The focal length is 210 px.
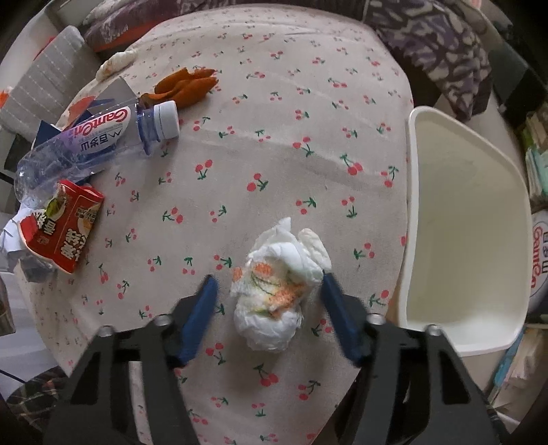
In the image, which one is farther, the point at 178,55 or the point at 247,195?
the point at 178,55

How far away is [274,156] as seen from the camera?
0.140m

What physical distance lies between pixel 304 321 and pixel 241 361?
0.161 feet

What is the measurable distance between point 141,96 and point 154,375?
0.734 ft

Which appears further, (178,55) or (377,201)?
(178,55)

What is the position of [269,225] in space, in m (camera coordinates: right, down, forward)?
(0.000, -0.001, 0.132)

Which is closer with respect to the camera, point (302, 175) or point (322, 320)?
point (322, 320)

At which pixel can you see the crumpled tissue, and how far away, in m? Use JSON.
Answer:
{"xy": [278, 290], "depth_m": 0.094}

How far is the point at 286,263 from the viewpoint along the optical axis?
95 mm

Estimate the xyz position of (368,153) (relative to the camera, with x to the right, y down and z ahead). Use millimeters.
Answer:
(70, -52, 132)

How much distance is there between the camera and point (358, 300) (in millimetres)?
90

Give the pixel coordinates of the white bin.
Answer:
(462, 240)

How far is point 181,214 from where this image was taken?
0.141 m

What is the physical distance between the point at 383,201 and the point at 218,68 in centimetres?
20.7

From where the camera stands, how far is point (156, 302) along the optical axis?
0.129 meters

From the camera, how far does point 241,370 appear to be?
113 mm

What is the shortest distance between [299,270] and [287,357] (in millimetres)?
63

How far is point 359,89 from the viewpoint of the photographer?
0.482ft

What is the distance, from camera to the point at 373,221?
12.3cm
